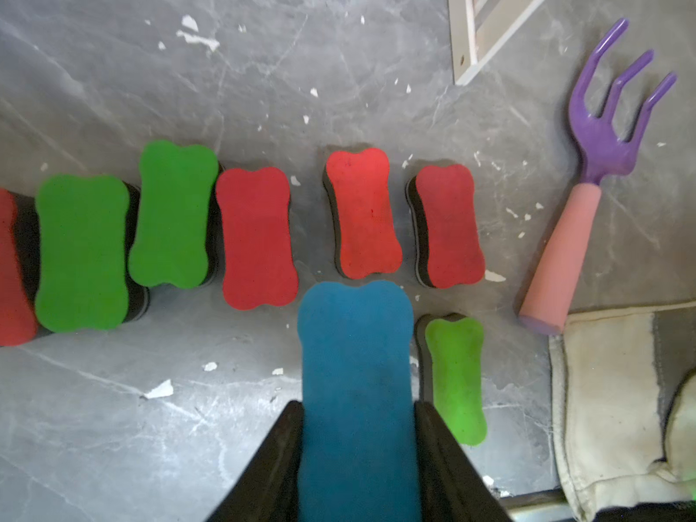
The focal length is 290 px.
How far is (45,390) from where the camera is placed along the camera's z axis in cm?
15.8

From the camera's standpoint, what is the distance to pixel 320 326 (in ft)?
0.309

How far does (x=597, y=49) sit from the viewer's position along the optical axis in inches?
8.38

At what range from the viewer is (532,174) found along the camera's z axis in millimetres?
211

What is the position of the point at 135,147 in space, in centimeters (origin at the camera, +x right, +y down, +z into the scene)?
(-12.3, -6.2, 16.9)

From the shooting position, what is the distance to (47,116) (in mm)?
163

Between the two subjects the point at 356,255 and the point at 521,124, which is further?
the point at 521,124

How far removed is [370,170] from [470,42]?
10.6 centimetres

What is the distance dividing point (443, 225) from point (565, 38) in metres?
0.188

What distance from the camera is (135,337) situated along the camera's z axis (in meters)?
0.165

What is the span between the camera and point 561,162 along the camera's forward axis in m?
0.216

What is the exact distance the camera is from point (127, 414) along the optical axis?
0.537 feet

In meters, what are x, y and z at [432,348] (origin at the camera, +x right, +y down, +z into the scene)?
(0.050, 0.048, 0.173)

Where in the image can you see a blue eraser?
[355,353]

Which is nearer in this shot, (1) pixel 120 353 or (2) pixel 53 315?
(2) pixel 53 315

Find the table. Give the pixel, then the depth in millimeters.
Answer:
(251,68), 182 millimeters

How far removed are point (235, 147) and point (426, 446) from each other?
175mm

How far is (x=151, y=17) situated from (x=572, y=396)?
0.354 metres

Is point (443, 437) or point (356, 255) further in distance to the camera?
point (356, 255)
